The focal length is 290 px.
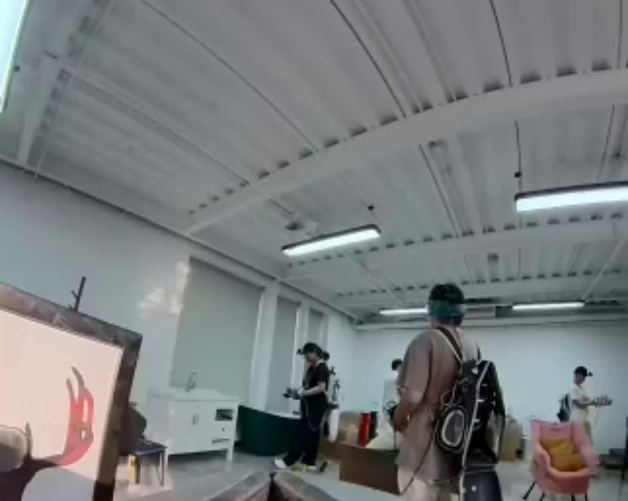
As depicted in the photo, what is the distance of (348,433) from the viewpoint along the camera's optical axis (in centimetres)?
353.2

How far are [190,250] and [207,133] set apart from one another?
181.0cm

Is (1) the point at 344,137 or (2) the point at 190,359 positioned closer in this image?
(1) the point at 344,137

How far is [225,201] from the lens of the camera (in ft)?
9.901

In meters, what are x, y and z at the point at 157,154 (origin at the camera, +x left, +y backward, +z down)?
(1.369, -2.471, -0.919)

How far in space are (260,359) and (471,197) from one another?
136.09 inches

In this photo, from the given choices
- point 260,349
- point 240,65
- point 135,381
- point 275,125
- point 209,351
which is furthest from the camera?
point 260,349

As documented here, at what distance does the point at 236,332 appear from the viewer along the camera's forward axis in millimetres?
4045

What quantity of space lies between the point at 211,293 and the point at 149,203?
142.7 centimetres

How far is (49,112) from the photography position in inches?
71.85

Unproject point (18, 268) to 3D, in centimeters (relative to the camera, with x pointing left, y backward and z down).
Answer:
(267.0, -194.7, -0.9)

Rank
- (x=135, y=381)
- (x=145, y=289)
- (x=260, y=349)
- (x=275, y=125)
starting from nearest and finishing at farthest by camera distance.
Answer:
(x=275, y=125) → (x=135, y=381) → (x=145, y=289) → (x=260, y=349)

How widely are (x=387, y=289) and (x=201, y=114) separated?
12.690ft

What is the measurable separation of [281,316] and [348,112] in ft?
11.506

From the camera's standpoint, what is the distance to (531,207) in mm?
2195

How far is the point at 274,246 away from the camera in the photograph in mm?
4150

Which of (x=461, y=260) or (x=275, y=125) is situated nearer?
(x=275, y=125)

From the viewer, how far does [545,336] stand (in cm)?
426.1

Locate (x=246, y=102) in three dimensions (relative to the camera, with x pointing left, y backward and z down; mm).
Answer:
(438, -2013, -1048)

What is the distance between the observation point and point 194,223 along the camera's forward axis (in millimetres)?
3293

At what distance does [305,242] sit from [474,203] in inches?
69.46

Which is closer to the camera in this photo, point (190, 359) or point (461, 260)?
point (190, 359)

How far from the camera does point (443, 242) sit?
3.520m
